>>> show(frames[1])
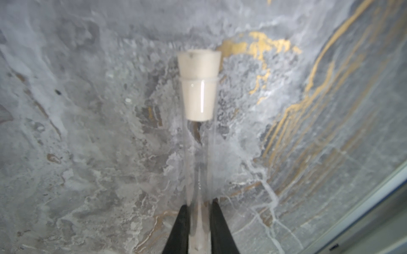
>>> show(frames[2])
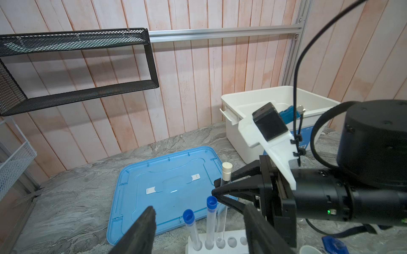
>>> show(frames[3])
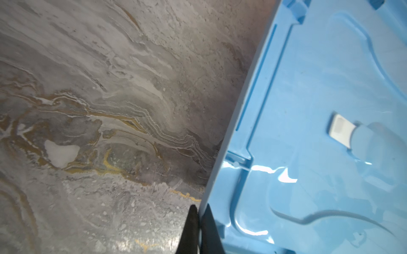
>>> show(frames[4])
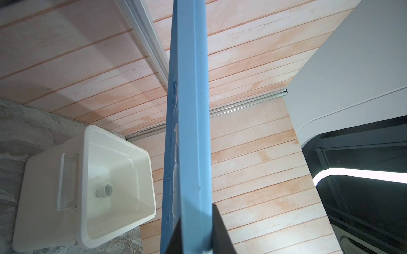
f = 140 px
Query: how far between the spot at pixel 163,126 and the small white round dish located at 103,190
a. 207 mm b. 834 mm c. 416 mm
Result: c
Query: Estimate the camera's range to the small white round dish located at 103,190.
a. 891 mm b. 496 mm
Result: b
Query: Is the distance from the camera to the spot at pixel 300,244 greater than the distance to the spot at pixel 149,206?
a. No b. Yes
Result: b
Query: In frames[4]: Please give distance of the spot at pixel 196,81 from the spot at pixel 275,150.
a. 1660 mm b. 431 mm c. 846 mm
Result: c
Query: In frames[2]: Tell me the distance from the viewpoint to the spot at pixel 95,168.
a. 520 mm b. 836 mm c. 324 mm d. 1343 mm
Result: a
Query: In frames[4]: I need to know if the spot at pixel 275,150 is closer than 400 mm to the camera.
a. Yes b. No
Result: b
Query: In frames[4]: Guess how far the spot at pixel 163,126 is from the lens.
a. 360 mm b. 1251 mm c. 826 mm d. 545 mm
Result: c
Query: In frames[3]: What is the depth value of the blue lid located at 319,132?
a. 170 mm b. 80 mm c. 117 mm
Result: c
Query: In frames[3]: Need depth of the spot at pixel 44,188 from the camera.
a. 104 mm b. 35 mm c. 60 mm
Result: a
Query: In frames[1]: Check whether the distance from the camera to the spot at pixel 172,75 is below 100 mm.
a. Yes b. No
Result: a
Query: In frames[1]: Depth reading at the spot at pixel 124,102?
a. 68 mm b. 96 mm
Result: a
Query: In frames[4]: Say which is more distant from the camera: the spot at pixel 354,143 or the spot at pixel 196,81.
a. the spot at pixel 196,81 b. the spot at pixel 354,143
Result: b
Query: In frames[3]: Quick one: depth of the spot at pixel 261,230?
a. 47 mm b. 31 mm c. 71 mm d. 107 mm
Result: d
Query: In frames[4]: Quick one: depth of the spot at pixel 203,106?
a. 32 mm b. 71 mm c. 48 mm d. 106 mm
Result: b
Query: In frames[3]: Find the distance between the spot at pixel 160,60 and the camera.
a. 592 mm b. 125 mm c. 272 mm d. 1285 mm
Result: b
